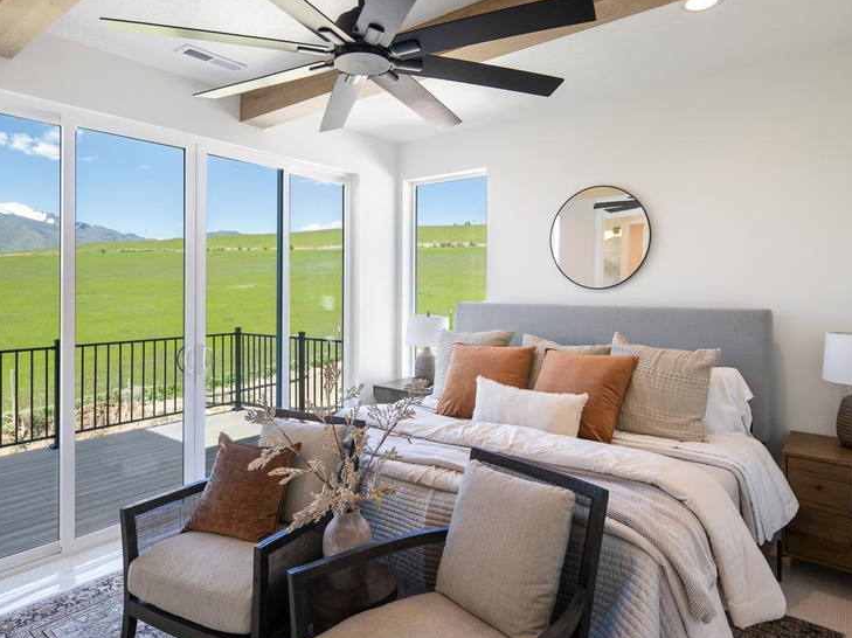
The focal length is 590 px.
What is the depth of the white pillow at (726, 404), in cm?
304.7
